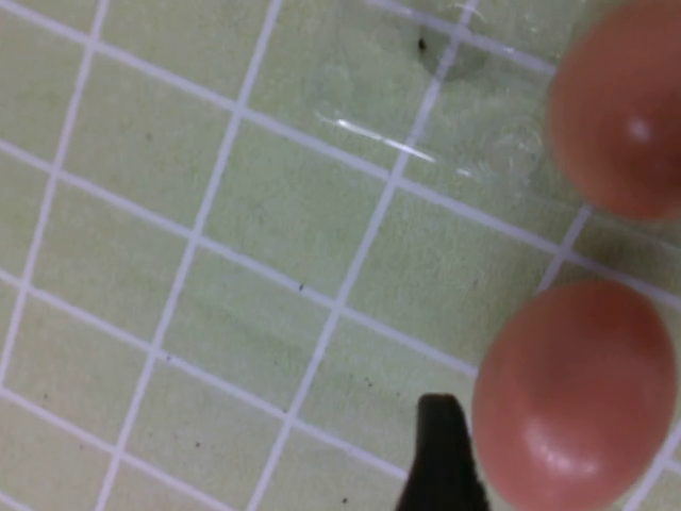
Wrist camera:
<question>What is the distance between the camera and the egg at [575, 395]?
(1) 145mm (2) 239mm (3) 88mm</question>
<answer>1</answer>
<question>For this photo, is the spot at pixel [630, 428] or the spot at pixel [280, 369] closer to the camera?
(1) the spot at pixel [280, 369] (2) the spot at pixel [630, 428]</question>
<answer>2</answer>
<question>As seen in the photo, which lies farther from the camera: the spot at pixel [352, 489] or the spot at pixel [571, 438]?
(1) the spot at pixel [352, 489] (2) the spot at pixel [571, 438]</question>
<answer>1</answer>
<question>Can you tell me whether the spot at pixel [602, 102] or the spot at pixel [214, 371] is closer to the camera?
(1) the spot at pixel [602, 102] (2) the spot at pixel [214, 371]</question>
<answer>1</answer>
